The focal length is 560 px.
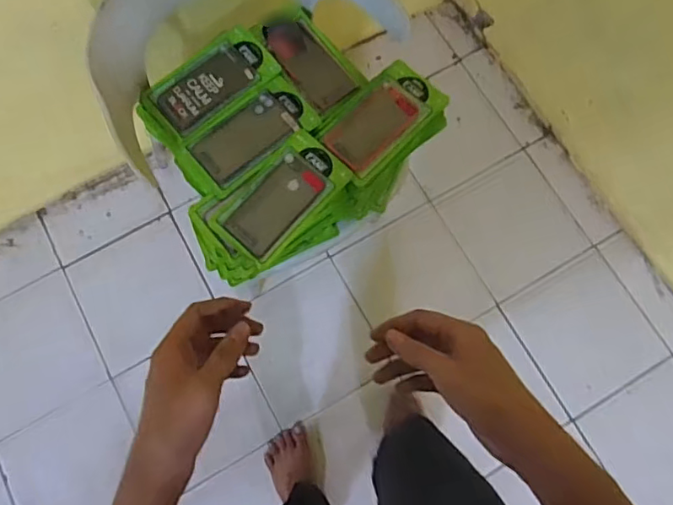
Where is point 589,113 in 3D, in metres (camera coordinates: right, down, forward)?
(0.567, -0.327, 1.333)

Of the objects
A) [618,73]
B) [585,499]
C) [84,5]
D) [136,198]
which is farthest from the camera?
[136,198]

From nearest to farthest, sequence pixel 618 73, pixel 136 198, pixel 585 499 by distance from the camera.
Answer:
pixel 585 499 → pixel 618 73 → pixel 136 198

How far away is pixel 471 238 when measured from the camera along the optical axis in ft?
4.743

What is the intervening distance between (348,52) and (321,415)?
0.932m

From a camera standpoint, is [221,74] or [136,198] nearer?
[221,74]

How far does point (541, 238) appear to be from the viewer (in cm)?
147.8

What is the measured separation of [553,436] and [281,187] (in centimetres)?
52.2

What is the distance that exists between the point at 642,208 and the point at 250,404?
3.270 ft

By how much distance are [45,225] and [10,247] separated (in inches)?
3.85

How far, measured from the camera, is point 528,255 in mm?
1470

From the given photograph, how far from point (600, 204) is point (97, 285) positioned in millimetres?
1265

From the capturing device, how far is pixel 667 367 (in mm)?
1453

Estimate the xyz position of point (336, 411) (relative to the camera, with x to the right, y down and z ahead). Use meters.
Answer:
(-0.012, 0.332, 1.294)

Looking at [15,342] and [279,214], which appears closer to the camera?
[279,214]

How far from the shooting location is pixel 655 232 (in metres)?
1.386

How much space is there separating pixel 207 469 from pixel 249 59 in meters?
0.885

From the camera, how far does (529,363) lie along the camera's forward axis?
142.4 cm

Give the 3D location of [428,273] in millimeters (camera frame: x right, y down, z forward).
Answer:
(210, 38, 1416)

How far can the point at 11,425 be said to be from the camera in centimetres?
127.2

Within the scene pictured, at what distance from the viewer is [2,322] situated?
130.3 centimetres

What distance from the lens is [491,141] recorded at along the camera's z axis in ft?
4.864

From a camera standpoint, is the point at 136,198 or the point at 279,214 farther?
the point at 136,198
